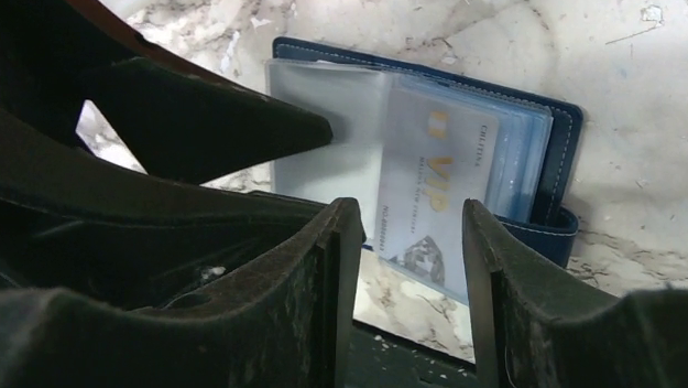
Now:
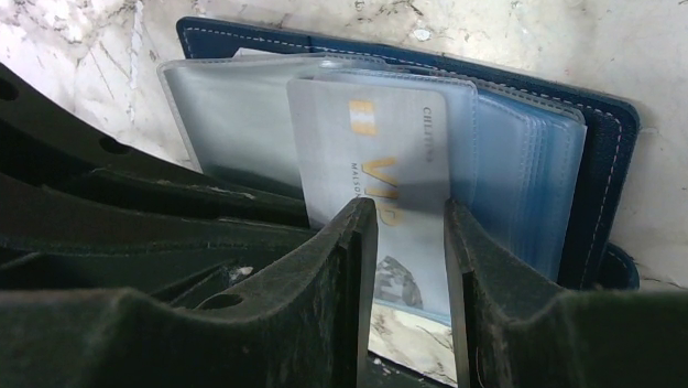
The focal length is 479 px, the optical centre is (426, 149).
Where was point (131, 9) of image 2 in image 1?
[228, 37]
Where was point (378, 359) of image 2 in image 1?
[379, 335]
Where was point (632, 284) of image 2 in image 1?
[579, 236]
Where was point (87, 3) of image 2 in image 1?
[190, 32]
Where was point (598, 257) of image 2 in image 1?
[556, 213]
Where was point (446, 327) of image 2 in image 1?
[442, 296]
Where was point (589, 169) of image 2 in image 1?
[552, 148]
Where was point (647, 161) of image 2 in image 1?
[589, 145]
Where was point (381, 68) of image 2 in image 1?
[425, 82]
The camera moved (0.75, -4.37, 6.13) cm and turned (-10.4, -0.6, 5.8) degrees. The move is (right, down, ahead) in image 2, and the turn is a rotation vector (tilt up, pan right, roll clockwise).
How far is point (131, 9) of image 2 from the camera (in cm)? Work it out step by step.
Same point in image 1: (228, 37)
Lens distortion: small
Corrected for the turn = (228, 37) rotated by (10.4, 0.6, -5.8) degrees = (207, -37)
Parallax in x = 207 - 131 = 76 px
Pixels from centre = 207 - 426 = -219 px
Depth = (focal length · move right - pixels from centre · move ahead) / parallax = (479 · 0.75 - (-219) · 6.13) / 76 = (359.25 - (-1342.47)) / 76 = 1701.72 / 76 = 22.4 cm
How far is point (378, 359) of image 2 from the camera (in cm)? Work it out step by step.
Same point in image 1: (379, 335)
Lens distortion: small
Corrected for the turn = (379, 335) rotated by (10.4, 0.6, -5.8) degrees = (400, 244)
Parallax in y = 244 - 359 = -115 px
Pixels from centre = 244 - 149 = 95 px
Depth = (focal length · move down - pixels from centre · move ahead) / parallax = (479 · (-4.37) - 95 · 6.13) / (-115) = (-2093.23 - 582.35) / (-115) = -2675.58 / (-115) = 23.3 cm
